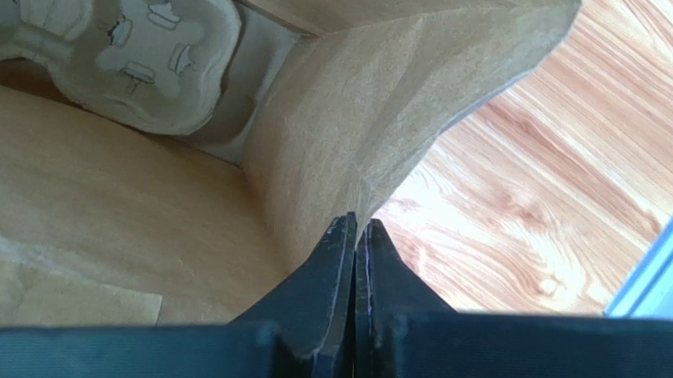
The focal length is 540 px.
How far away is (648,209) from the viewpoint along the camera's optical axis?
428 mm

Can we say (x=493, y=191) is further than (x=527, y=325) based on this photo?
Yes

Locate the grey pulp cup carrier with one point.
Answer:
(42, 7)

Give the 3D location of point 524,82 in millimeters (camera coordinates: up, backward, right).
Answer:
(82, -409, 146)

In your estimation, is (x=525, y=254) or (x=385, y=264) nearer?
(x=385, y=264)

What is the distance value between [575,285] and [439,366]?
450 millimetres

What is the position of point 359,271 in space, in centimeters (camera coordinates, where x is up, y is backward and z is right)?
(-1.6, -10.5, 0.5)

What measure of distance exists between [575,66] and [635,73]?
0.050 m

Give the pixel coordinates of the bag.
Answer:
(392, 106)

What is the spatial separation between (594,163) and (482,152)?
3.63 inches

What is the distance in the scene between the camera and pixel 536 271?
43.2 centimetres

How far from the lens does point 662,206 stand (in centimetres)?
42.8

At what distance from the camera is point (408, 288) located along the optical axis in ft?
0.311

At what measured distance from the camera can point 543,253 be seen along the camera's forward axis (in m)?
0.430

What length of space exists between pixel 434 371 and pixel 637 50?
1.500ft

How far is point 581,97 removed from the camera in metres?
0.412

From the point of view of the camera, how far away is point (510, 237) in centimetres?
42.6

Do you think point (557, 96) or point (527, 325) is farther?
point (557, 96)

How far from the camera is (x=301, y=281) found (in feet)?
0.323
